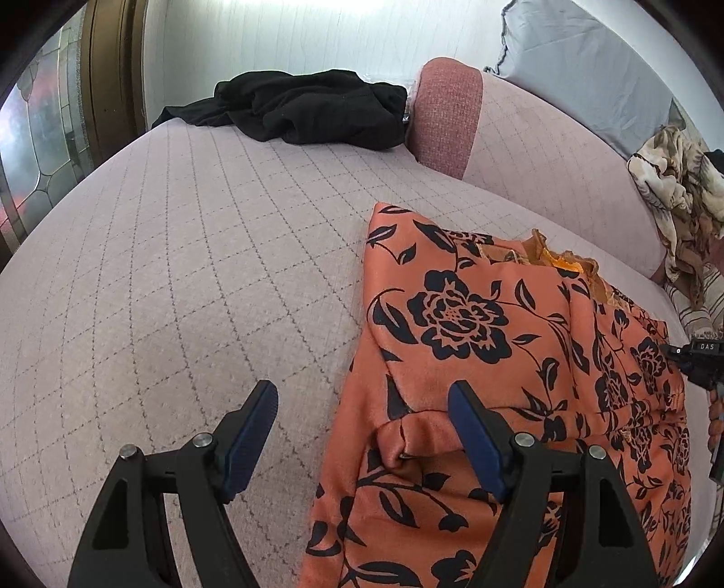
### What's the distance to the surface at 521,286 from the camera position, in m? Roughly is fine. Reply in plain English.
It's about 0.20 metres away.

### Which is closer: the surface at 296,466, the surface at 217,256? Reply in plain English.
The surface at 296,466.

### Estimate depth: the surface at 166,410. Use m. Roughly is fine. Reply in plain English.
Maybe 0.11 metres.

